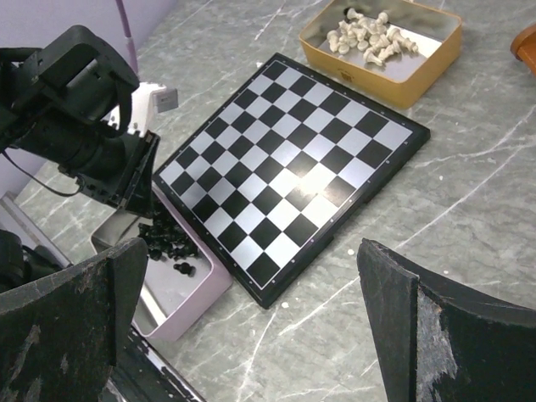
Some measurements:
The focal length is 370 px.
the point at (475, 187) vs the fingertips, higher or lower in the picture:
higher
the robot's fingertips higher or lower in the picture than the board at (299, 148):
lower
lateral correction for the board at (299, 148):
right
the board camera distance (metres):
0.482
